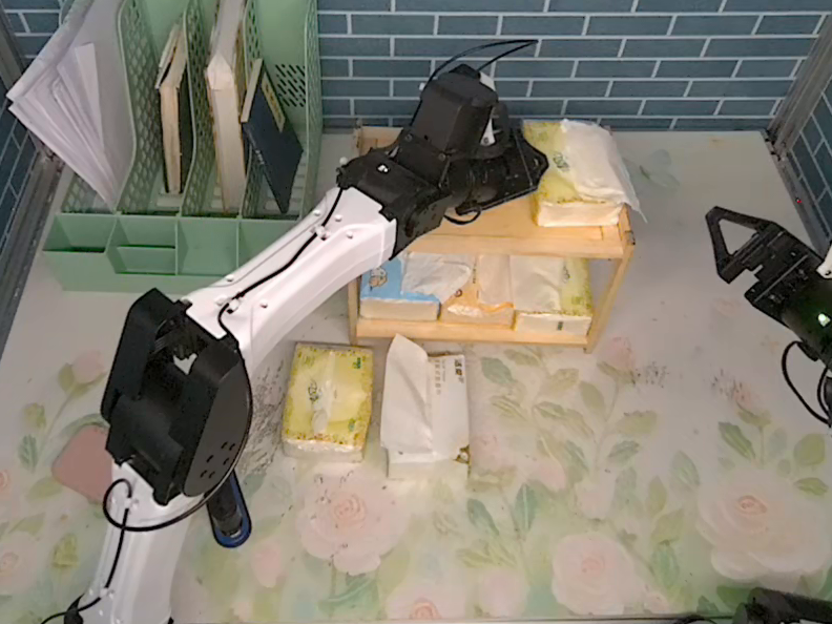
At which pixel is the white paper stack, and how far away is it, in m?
(77, 105), 0.929 m
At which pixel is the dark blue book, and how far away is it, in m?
(269, 129), 1.107 m
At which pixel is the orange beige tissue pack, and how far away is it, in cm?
(468, 304), 96.0 cm
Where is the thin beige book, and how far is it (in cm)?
(172, 71), 101.3 cm
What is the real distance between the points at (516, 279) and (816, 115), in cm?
60.5
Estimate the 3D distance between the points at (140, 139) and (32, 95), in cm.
19.4
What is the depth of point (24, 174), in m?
1.236
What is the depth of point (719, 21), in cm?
111.4
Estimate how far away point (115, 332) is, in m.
1.003
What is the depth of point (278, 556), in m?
0.834
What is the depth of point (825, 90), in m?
1.177
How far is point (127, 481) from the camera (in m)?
0.555
